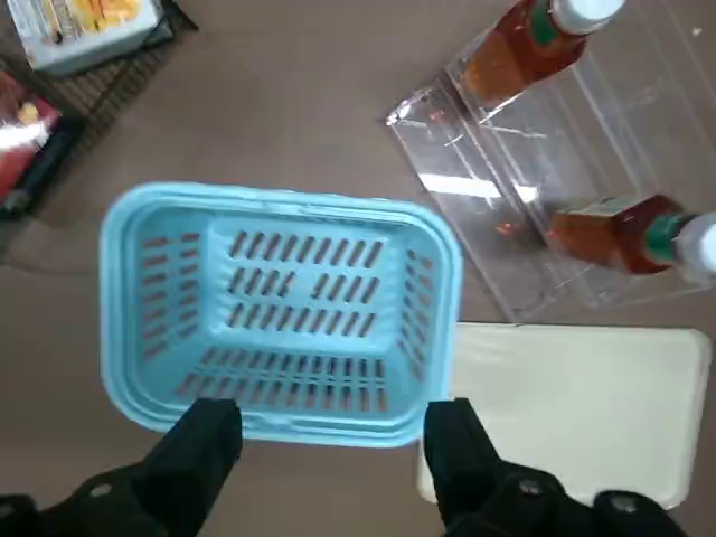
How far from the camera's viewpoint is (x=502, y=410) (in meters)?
0.60

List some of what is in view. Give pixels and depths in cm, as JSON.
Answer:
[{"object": "shopping basket", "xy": [281, 312], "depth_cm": 57.5}]

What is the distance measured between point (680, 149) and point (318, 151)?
0.46 metres

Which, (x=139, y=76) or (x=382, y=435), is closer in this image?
(x=382, y=435)

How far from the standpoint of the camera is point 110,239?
380 millimetres

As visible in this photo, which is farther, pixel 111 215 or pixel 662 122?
pixel 662 122

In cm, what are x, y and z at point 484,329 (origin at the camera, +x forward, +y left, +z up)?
(58.0, -16.6, -7.6)

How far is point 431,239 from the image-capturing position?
39.3 cm

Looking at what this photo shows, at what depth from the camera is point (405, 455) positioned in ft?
2.01

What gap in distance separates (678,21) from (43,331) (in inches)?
35.66

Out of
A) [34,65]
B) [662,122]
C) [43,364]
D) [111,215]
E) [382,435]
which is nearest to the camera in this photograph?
[111,215]

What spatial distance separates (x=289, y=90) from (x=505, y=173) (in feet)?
0.95

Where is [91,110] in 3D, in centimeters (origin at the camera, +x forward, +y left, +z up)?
(52.8, 33.3, 20.1)

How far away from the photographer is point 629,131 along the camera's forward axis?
542 millimetres

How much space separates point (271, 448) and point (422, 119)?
1.609 feet

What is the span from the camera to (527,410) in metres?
0.60

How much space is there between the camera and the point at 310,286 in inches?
22.43

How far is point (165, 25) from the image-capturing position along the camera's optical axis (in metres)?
0.50
